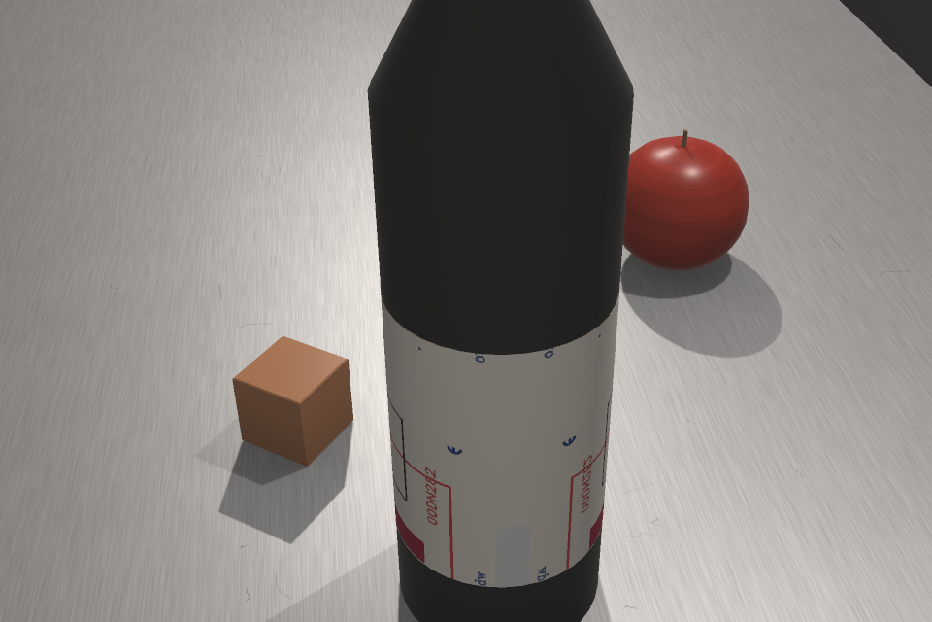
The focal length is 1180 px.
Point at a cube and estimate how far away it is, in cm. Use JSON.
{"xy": [293, 399], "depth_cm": 56.3}
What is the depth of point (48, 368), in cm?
65.2
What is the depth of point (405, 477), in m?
0.461
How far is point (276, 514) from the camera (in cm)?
55.8
